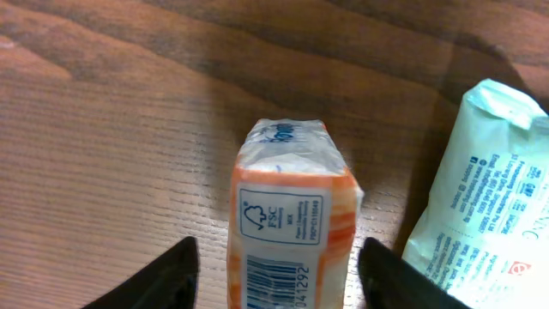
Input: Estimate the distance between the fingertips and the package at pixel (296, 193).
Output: 39mm from the fingertips.
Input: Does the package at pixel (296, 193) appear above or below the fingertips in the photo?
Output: The package at pixel (296, 193) appears above the fingertips in the photo.
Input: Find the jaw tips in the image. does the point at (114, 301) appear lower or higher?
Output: In the image, the point at (114, 301) appears lower than the jaw tips.
